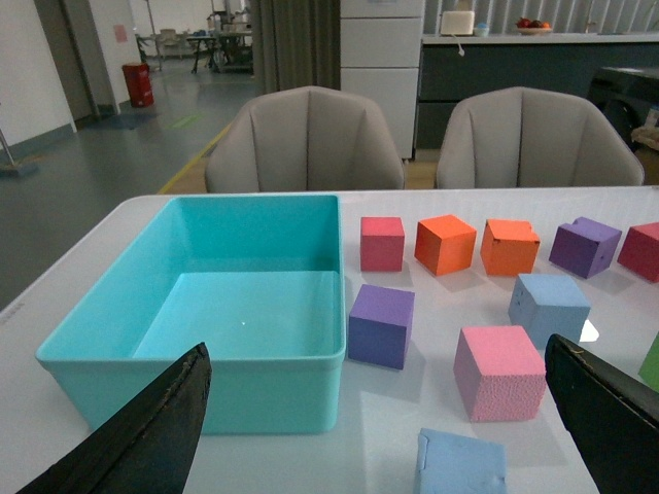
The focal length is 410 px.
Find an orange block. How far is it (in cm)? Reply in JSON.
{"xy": [445, 239], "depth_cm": 54.5}
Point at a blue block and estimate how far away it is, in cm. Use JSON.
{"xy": [548, 303], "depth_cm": 41.9}
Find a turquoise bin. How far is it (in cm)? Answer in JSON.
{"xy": [237, 273], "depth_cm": 58.8}
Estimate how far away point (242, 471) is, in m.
0.335
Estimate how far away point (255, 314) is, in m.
0.510
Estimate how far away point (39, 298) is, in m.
0.545
